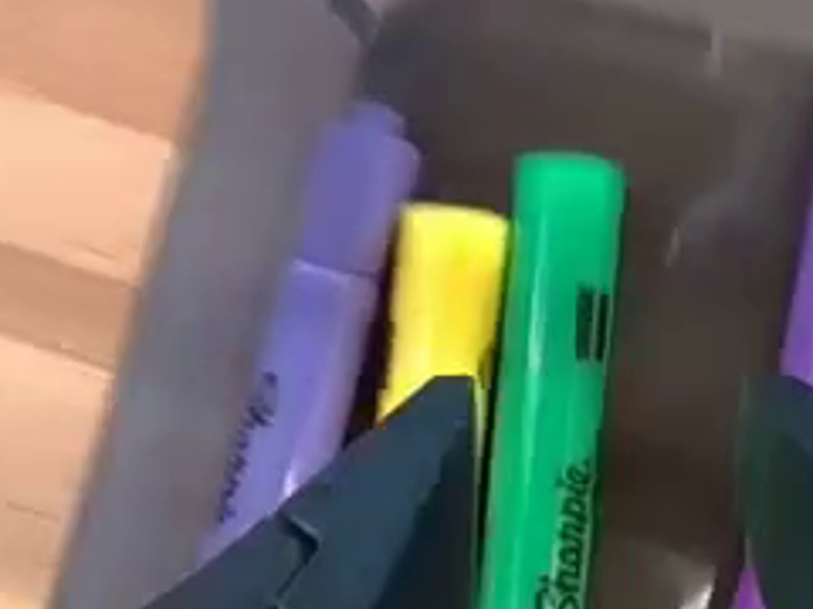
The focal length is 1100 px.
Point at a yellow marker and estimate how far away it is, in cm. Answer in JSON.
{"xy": [452, 241], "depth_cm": 17.8}
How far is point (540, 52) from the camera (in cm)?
20.1
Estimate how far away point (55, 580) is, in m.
0.20
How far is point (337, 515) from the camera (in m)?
0.07
